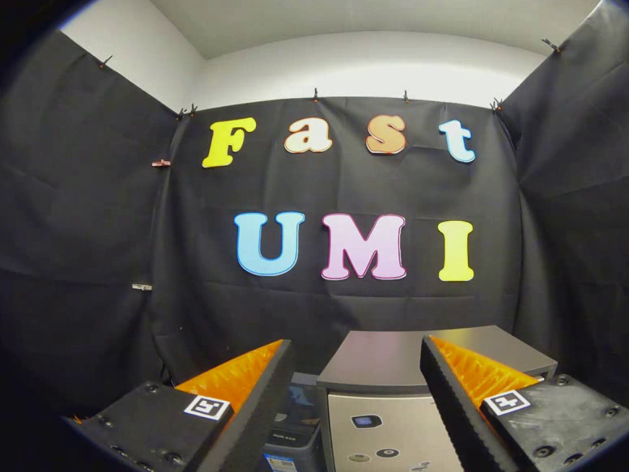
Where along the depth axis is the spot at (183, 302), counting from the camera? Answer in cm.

116.0

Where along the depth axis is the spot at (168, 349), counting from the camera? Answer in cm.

109.1

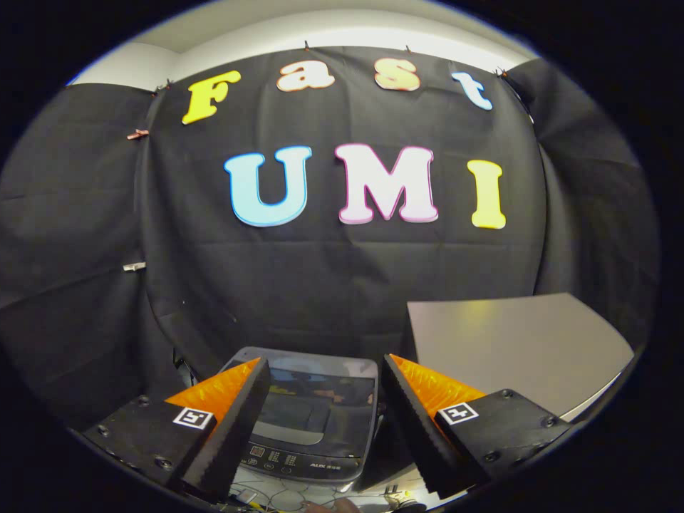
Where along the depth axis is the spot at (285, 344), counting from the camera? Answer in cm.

87.3

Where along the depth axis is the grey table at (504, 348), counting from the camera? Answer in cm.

22.1

